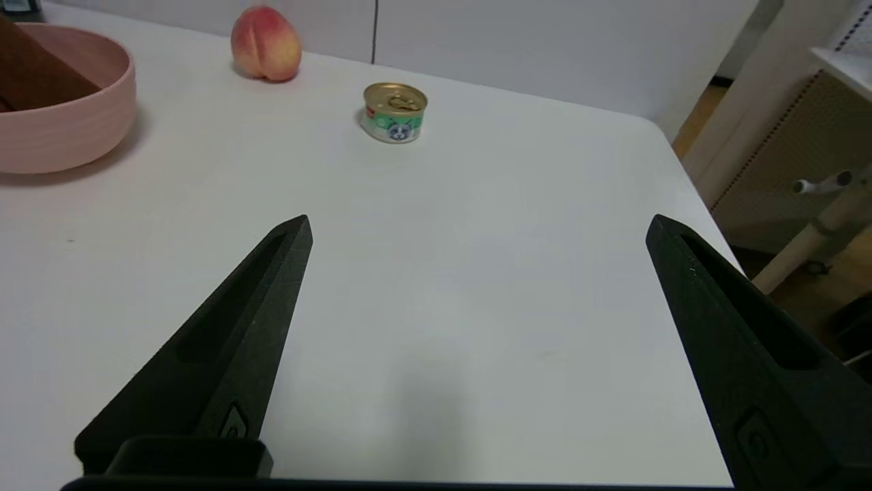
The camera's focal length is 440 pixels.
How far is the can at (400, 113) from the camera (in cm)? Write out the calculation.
Actual size ~ 5.9 cm
Edge pixels: (365, 109), (422, 116)
Size in pixels = sqrt((422 - 365)**2 + (116 - 109)**2) = 57 px
Distance = focal length * actual size / size in pixels = 440 * 5.9 / 57 = 45.5 cm
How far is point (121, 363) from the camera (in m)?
0.25
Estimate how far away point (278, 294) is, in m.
0.10
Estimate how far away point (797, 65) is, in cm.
114.5
